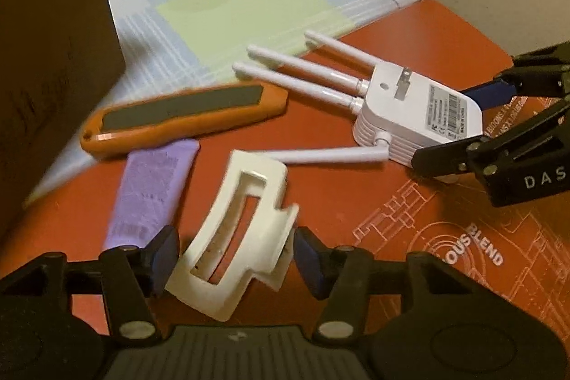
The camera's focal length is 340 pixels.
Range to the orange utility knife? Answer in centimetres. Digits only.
19.7
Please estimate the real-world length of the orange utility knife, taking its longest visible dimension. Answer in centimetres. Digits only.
14.0
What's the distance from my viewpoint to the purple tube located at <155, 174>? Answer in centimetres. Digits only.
19.1
